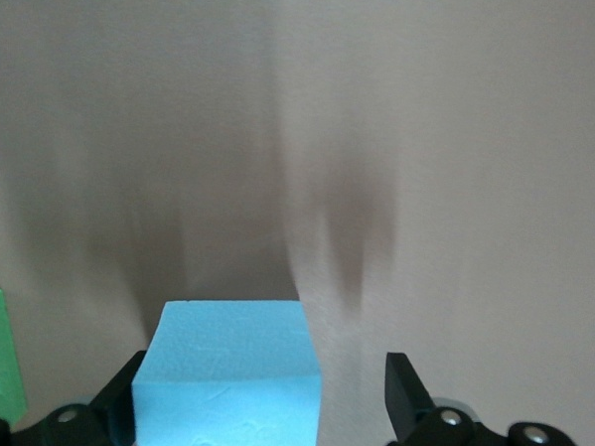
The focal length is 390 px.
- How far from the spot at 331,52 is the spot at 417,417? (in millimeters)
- Approx. 134 millimeters.
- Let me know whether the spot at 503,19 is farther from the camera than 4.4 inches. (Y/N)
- Y.
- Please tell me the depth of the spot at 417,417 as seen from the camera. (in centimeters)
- Approx. 11.3 centimeters.
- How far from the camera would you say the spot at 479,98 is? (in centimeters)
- Approx. 16.3 centimeters.
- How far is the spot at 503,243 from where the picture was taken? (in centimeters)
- Approx. 18.0 centimeters.
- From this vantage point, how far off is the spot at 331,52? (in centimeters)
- Approx. 15.3 centimeters.
